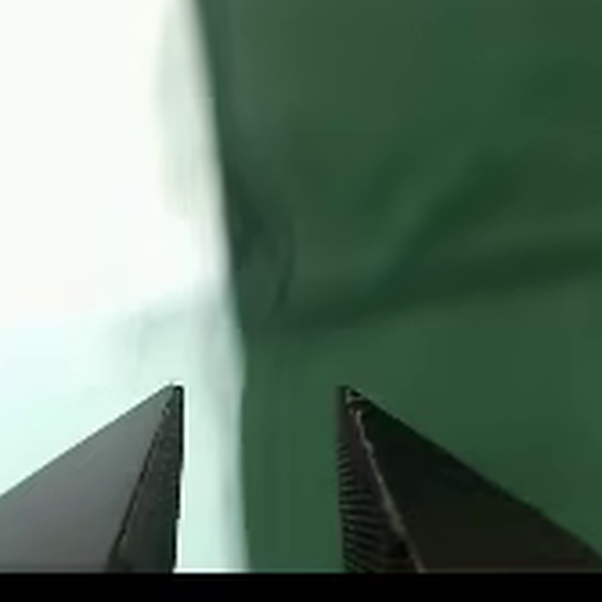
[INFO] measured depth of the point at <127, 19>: 9.3 inches.
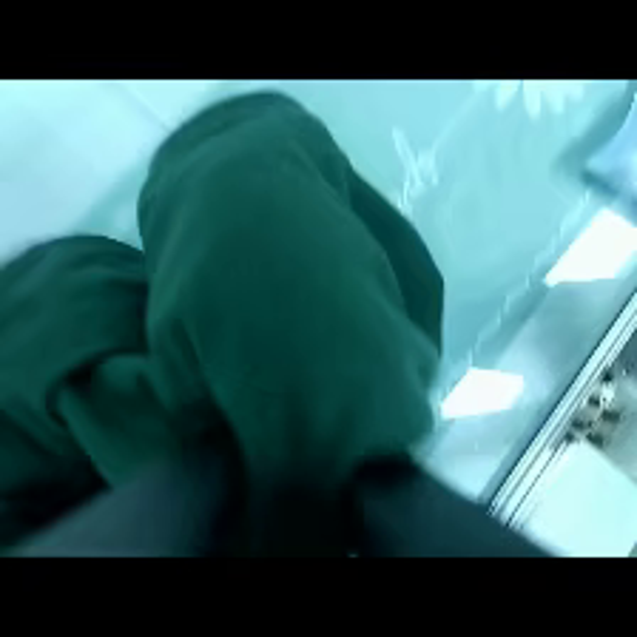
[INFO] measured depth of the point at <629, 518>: 19.2 inches.
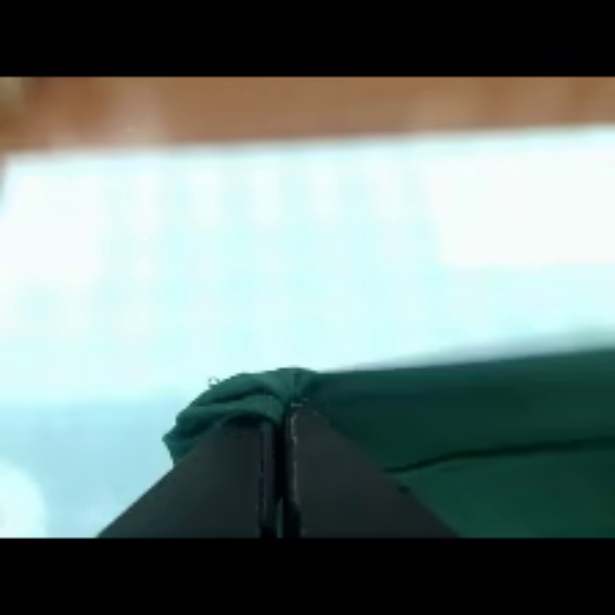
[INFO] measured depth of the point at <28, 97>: 38.3 inches.
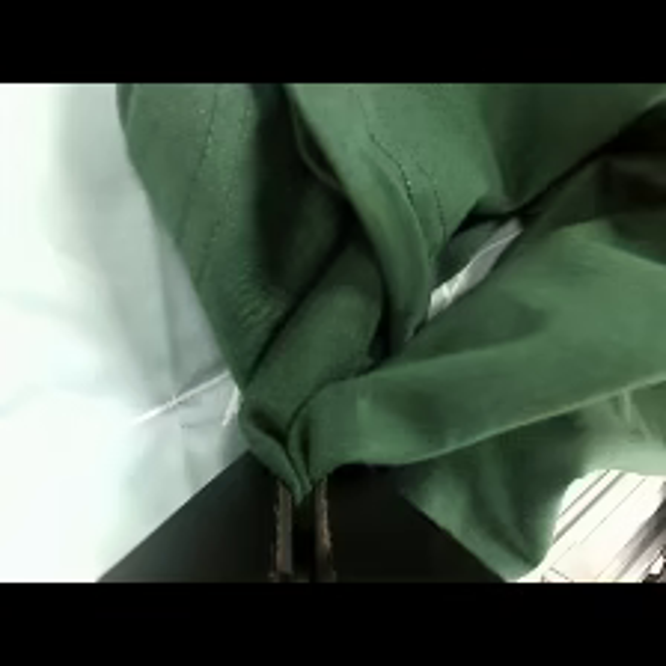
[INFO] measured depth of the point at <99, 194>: 5.3 inches.
